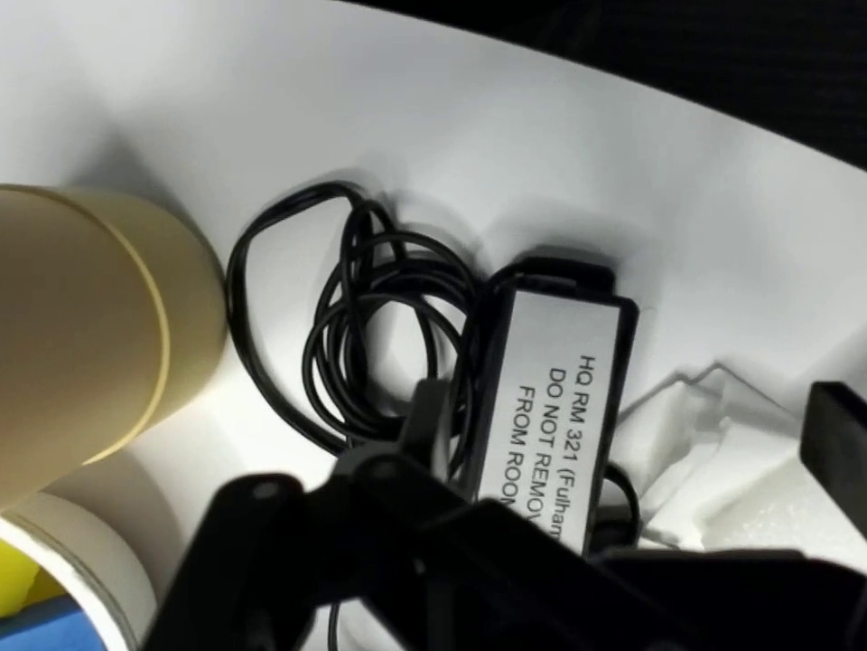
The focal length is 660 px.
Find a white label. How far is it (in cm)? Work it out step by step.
Pixel: (551, 399)
Opposite edges: (493, 410), (602, 430)
Apparent size = √((602 − 493)² + (430 − 410)²) = 111 px
True size ≈ 4.1 cm
Distance = focal length × true size ÷ apparent size = 660 × 4.1 ÷ 111 = 24.4 cm
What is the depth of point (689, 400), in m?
0.262
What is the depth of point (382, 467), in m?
0.115
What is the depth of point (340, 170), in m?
0.252
